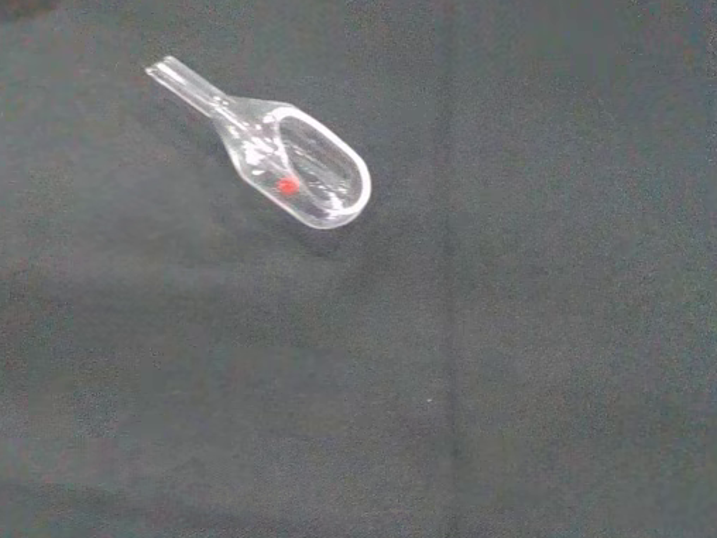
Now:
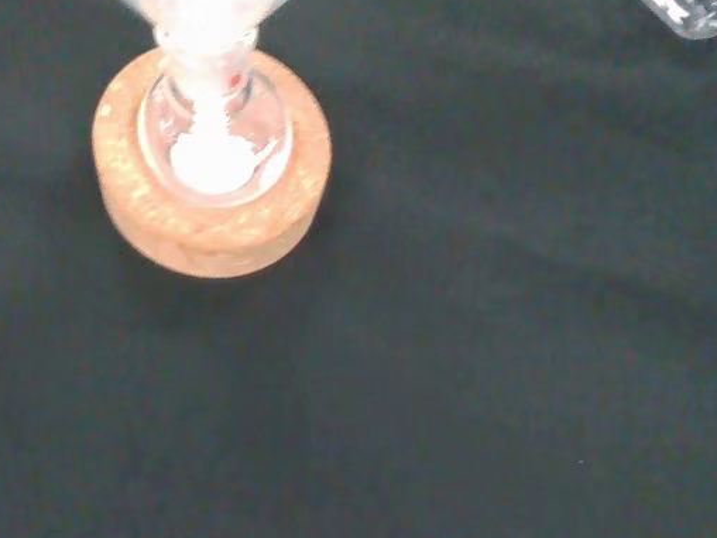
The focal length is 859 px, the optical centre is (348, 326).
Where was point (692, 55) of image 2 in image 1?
[325, 247]
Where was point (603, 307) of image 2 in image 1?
out of view
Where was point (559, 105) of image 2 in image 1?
[166, 320]
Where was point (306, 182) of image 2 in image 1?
out of view
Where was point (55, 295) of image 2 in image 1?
out of view
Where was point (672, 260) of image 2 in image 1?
[312, 483]
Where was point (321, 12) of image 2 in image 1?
out of view
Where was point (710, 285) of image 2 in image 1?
[361, 507]
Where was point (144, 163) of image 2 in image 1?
out of view
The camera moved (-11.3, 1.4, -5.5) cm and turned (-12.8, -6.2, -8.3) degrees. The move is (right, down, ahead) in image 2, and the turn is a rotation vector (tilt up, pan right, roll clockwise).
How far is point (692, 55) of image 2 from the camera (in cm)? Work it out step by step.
Same point in image 1: (325, 247)
Lens distortion: small
Corrected for the turn = (325, 247) rotated by (12.8, 6.2, 8.3) degrees = (446, 50)
Parallax in x = 446 - 692 = -246 px
Pixels from centre = 446 - 348 = 98 px
Depth = (focal length * move right - pixels from centre * move ahead) / parallax = (859 * (-11.3) - 98 * (-5.5)) / (-246) = (-9706.7 - (-539)) / (-246) = -9167.7 / (-246) = 37.3 cm
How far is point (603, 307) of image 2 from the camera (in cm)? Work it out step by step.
Same point in image 1: out of view, so can't triangulate
Estimated depth ~ 33.4 cm
